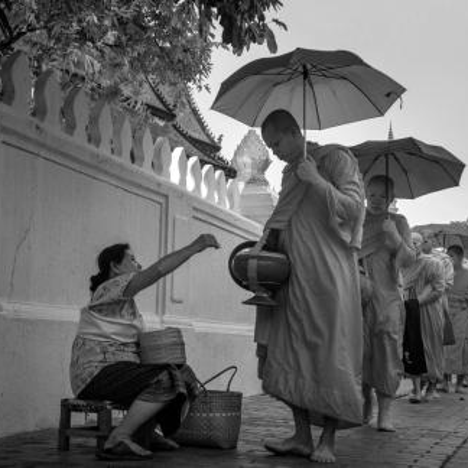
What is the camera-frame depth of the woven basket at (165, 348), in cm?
487.1
